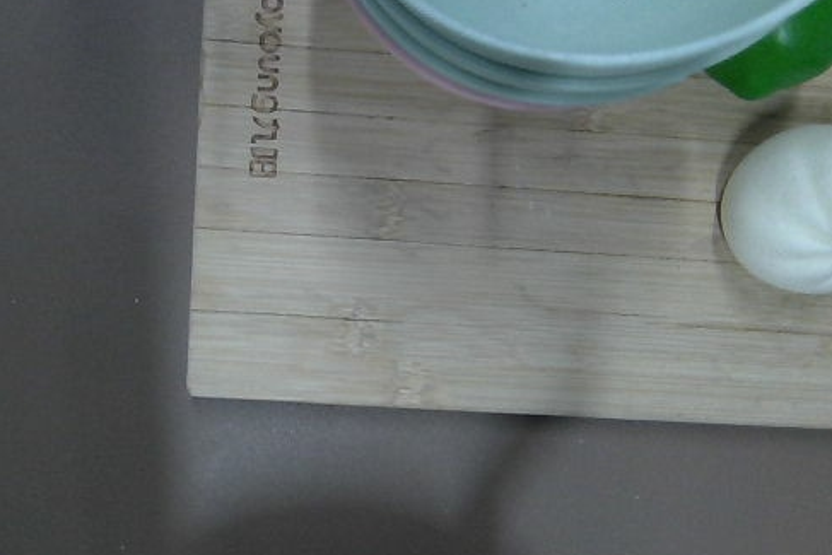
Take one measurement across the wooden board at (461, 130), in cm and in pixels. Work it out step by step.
Real span ≈ 20.6 cm
Edges: (198, 117), (752, 145)
Span in pixels = √((752 − 198)² + (145 − 117)²) = 555 px
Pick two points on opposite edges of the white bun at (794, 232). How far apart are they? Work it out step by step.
Real span ≈ 5.8 cm
Edges: (794, 127), (794, 292)
Span in pixels = 292 − 127 = 165 px
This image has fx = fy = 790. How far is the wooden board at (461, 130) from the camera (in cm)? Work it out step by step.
Distance = focal length × real span / span in pixels = 790 × 20.6 / 555 = 29.3 cm
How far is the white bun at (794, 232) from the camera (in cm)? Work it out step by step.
Distance = focal length × real span / span in pixels = 790 × 5.8 / 165 = 27.8 cm
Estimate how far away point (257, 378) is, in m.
0.298
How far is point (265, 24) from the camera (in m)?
0.282
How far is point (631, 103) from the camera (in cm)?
29.1
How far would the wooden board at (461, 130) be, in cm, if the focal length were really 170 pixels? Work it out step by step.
Distance = focal length × real span / span in pixels = 170 × 20.6 / 555 = 6.3 cm
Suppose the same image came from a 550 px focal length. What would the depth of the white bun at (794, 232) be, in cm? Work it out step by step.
Distance = focal length × real span / span in pixels = 550 × 5.8 / 165 = 19.3 cm
